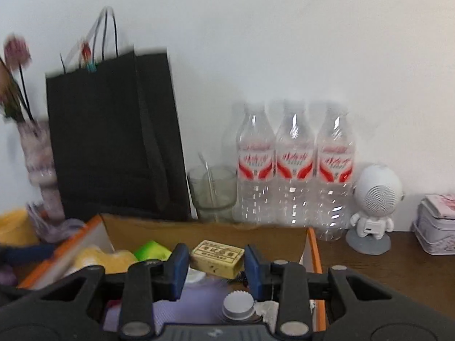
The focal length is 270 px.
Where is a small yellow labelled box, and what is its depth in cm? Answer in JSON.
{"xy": [217, 253], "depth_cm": 13.3}
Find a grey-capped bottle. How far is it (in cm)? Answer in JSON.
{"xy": [238, 306], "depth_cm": 28.9}
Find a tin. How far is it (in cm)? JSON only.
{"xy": [447, 225], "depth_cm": 30.4}
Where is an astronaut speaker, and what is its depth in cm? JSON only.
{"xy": [375, 204], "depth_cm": 34.6}
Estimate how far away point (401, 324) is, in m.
0.05
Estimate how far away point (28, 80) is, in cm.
57.7
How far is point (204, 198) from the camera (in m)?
0.45
